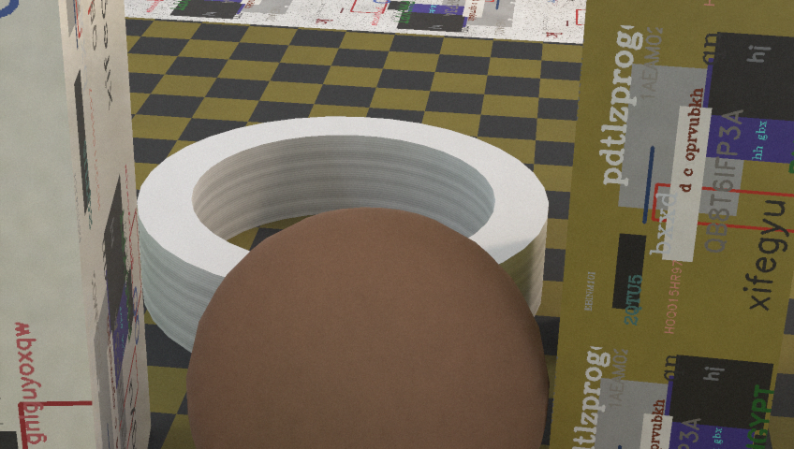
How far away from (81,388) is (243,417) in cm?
3.0

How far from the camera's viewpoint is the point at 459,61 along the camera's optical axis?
0.526 metres

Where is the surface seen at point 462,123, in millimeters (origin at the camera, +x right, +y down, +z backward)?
(21, -33, -473)

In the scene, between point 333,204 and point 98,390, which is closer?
point 98,390

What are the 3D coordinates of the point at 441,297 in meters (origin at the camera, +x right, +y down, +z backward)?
(0.007, 0.012, -0.246)

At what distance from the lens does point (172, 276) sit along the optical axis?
0.340 metres

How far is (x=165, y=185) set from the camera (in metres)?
0.370

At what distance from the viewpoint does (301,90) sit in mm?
497

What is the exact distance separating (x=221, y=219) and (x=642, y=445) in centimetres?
16.4

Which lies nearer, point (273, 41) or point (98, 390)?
point (98, 390)

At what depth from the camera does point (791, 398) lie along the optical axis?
1.091ft

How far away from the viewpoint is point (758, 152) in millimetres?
234

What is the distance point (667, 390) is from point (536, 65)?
11.05 inches

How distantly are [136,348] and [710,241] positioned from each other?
0.115 m

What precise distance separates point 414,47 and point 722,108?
313 mm

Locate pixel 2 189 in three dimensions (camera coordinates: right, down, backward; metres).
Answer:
(-0.057, -0.005, -0.211)

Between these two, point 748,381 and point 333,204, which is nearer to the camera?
point 748,381

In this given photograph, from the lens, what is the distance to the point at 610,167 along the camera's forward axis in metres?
0.239

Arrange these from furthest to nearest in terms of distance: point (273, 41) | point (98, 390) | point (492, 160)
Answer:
point (273, 41)
point (492, 160)
point (98, 390)

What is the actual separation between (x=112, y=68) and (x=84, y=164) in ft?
0.126

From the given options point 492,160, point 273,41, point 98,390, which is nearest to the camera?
point 98,390

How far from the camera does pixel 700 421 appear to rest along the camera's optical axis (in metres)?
0.257

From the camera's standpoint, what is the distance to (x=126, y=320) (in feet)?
0.899
